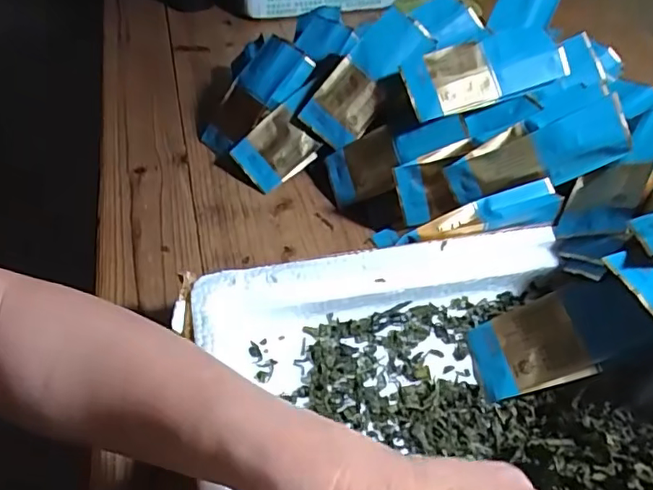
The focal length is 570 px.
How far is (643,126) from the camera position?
0.443 meters

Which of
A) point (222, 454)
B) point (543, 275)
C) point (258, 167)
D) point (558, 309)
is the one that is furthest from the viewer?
point (258, 167)

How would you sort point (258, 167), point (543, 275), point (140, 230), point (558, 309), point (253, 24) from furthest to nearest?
1. point (253, 24)
2. point (258, 167)
3. point (140, 230)
4. point (543, 275)
5. point (558, 309)

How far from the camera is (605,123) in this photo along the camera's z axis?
1.337 feet

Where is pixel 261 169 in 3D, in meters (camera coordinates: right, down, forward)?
(-0.061, -0.072, 0.538)

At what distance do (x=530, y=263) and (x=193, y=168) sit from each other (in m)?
0.315

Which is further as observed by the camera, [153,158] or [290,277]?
[153,158]

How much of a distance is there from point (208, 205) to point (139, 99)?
24.0cm

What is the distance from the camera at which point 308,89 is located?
0.573 m

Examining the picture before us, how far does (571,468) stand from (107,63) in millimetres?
667

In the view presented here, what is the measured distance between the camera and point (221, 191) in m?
0.525

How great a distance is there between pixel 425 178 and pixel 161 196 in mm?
235

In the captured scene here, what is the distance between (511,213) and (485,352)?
0.361ft

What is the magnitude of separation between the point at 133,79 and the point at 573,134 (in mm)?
516

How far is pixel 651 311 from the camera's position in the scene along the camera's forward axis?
0.994ft

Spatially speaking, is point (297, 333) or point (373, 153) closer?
point (297, 333)

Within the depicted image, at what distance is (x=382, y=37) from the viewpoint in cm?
54.4

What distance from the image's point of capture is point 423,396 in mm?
354

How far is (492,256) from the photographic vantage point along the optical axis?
1.363 feet

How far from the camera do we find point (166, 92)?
0.651 meters

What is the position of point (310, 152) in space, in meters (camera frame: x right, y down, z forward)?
(-0.014, -0.086, 0.527)

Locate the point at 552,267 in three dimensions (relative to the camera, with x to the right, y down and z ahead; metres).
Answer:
(0.166, 0.016, 0.417)

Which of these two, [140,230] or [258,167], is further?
[258,167]
